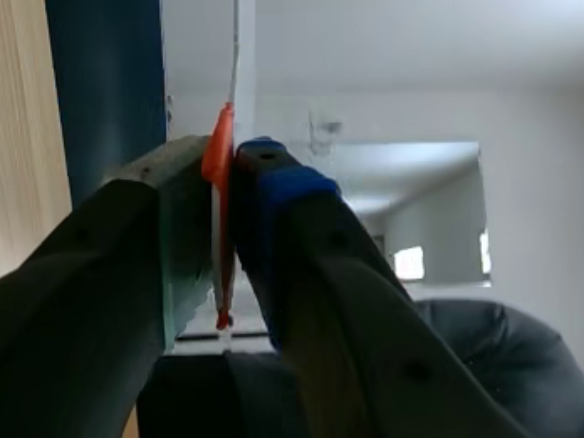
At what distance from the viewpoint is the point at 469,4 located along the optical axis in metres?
1.892

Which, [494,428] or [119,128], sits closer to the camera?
[494,428]

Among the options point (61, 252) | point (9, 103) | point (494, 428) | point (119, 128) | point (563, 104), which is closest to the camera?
point (494, 428)

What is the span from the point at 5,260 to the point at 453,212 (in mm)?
2478

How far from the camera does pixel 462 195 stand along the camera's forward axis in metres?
2.689

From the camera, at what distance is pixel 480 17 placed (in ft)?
6.496

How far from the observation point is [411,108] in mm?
2594

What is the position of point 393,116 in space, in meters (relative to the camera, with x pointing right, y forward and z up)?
(0.403, 2.590, 0.409)

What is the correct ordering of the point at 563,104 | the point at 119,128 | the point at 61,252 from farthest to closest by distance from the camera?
the point at 563,104 > the point at 119,128 > the point at 61,252

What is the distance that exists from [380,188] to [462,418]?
2.777 meters

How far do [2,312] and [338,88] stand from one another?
255.1cm

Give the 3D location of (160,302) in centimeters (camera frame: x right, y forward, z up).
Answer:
(-2.0, 10.1, -1.2)

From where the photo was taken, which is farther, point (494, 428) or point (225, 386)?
point (225, 386)

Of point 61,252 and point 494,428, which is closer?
point 494,428

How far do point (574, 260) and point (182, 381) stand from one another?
1917 mm

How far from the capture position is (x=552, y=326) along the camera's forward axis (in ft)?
8.274

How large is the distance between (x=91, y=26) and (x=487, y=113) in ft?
7.513

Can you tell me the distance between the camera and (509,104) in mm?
2605

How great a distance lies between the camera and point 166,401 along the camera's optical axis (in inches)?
42.41

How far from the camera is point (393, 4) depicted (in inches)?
74.33

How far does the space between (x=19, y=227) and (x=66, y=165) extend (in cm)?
13.9

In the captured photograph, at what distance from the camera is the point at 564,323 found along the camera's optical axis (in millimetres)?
2521

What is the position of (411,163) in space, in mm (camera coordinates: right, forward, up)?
(486, 2661, 227)
